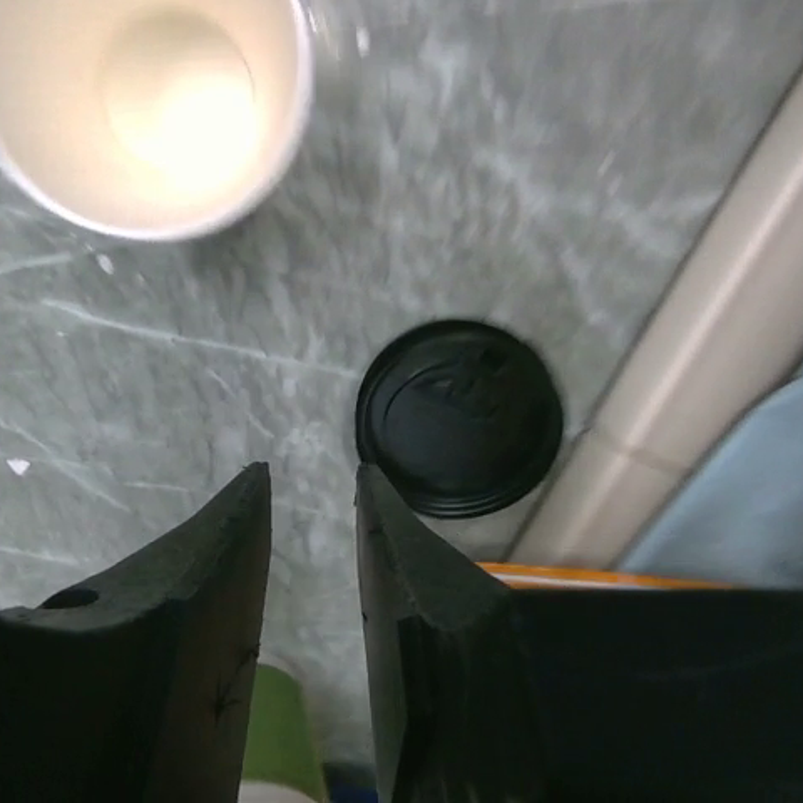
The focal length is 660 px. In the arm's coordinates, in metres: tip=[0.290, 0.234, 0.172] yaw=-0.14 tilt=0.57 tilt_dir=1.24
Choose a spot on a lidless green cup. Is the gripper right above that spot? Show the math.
Lidless green cup: at (283, 770)
Where the gripper would land: (286, 326)
Error right in the image ≈ -0.008 m
Error up in the image ≈ -0.177 m
Image right, in the arm's axes = (cos(yaw), sin(yaw)) = (cos(-0.14), sin(-0.14)) = (0.990, -0.140)
Image up, in the arm's axes = (-sin(yaw), cos(yaw)) = (0.140, 0.990)
Move = error right · image right + error up · image up = -0.008 · (0.990, -0.140) + (-0.177) · (0.140, 0.990) = (-0.033, -0.174) m
Goal = tip + move = (0.290, 0.234) + (-0.033, -0.174) = (0.257, 0.060) m
Distance to move = √((-0.033)² + (-0.174)²) = 0.177 m
Lined up (within 0.02 m)? 0.177 ≥ 0.02, so no
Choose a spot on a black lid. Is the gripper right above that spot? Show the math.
Black lid: at (459, 402)
Where the gripper would land: (286, 326)
Error right in the image ≈ 0.076 m
Error up in the image ≈ -0.032 m
Image right, in the arm's axes = (cos(yaw), sin(yaw)) = (cos(-0.14), sin(-0.14)) = (0.990, -0.140)
Image up, in the arm's axes = (-sin(yaw), cos(yaw)) = (0.140, 0.990)
Move = error right · image right + error up · image up = 0.076 · (0.990, -0.140) + (-0.032) · (0.140, 0.990) = (0.071, -0.042) m
Goal = tip + move = (0.290, 0.234) + (0.071, -0.042) = (0.361, 0.192) m
Distance to move = √(0.071² + (-0.042)²) = 0.082 m
Lined up (within 0.02 m)? 0.082 ≥ 0.02, so no
